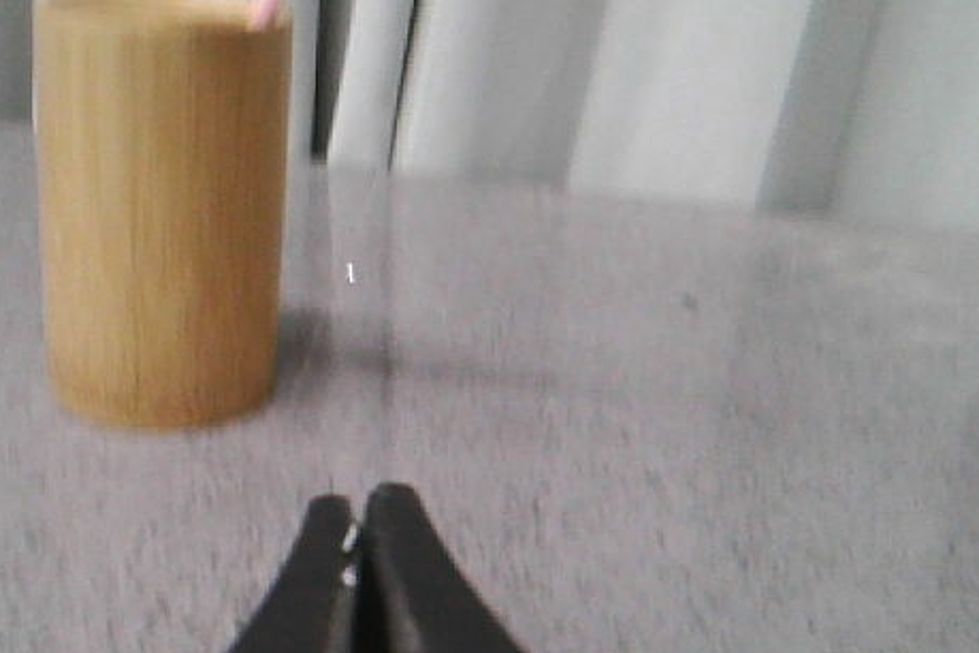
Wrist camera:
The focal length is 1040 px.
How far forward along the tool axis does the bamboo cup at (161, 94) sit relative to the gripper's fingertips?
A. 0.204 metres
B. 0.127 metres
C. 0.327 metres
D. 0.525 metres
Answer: A
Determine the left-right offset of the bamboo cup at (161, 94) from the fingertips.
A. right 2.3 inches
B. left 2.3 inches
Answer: B
